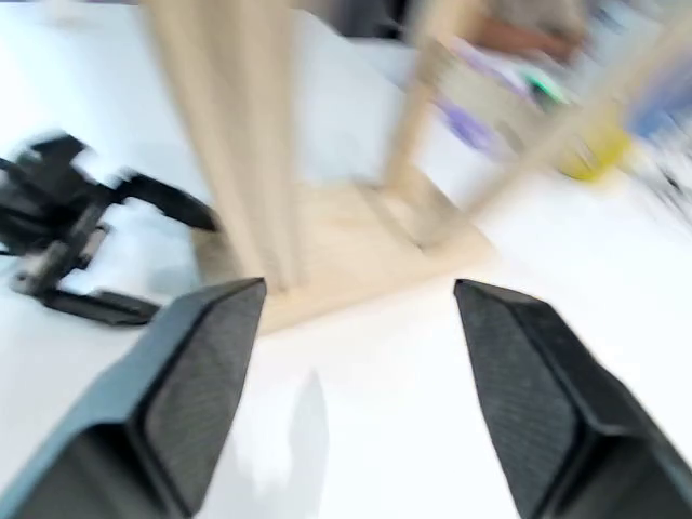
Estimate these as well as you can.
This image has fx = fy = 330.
The spot at pixel (301, 330) is at a depth of 23.8 centimeters.
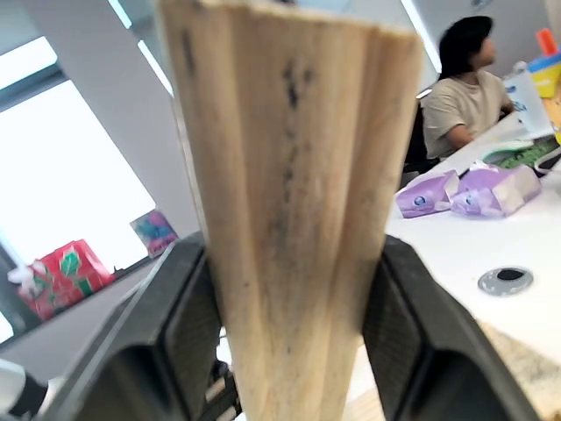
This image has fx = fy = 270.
The spot at pixel (350, 241) is at a depth of 6.5 centimeters.
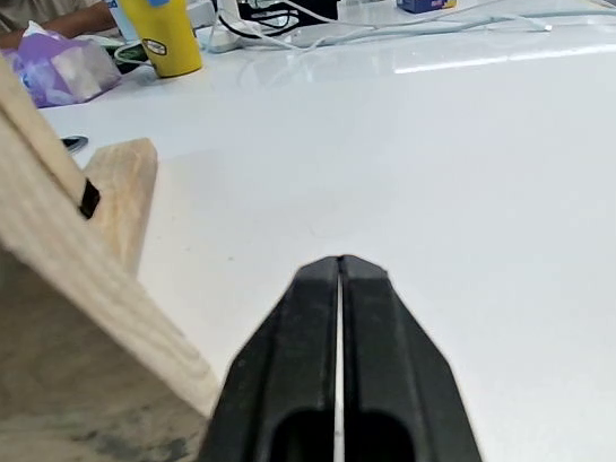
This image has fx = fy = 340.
The spot at pixel (555, 207) is at a depth of 16.8 centimeters.
